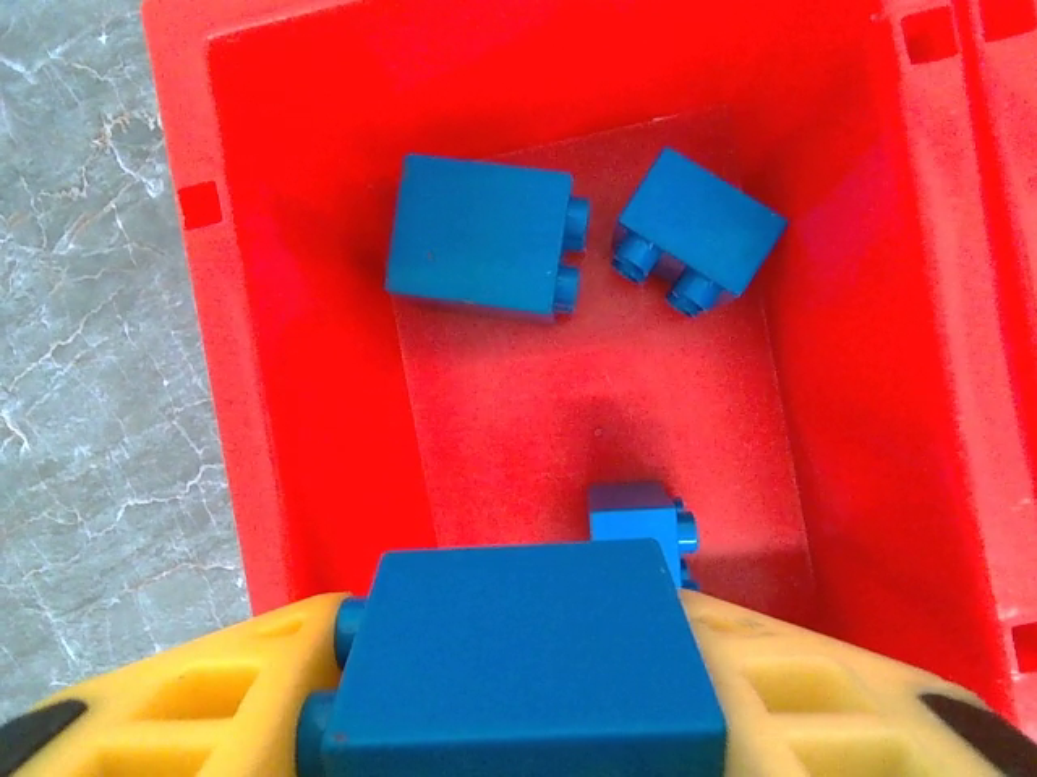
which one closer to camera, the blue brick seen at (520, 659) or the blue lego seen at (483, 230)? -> the blue brick
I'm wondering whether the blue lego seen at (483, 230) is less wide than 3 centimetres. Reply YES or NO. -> NO
